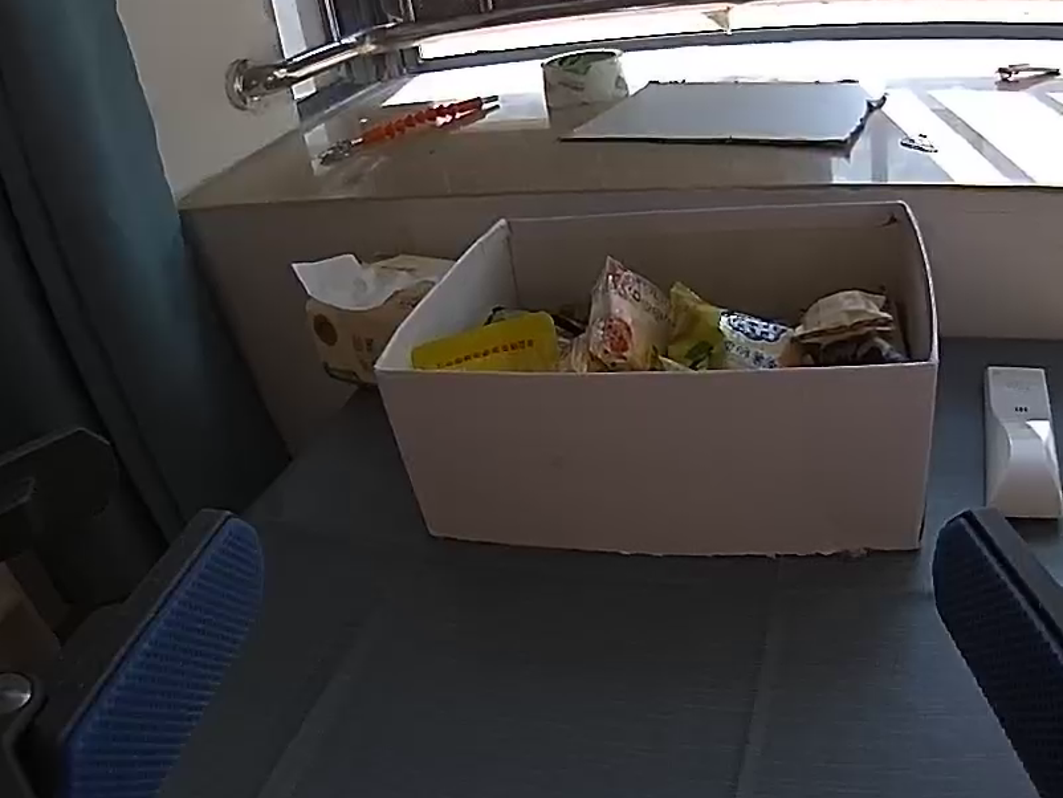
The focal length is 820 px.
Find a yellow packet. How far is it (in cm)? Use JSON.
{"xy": [512, 346], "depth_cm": 47.3}
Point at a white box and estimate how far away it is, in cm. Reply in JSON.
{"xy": [791, 459], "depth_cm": 38.5}
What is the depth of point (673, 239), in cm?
56.5
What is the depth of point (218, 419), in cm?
80.9
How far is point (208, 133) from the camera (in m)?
0.90
